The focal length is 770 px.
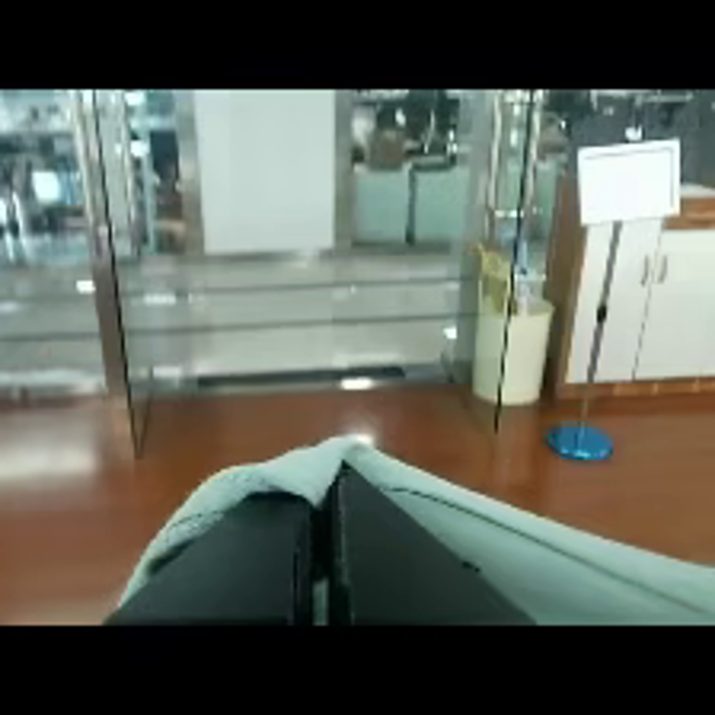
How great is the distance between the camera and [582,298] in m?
1.332

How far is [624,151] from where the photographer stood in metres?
1.079

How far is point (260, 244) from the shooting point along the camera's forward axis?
1.261 metres

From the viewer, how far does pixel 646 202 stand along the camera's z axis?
3.627ft

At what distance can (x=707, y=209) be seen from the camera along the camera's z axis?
1.312 metres

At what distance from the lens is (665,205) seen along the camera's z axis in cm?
110.7

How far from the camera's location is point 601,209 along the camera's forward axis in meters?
1.110
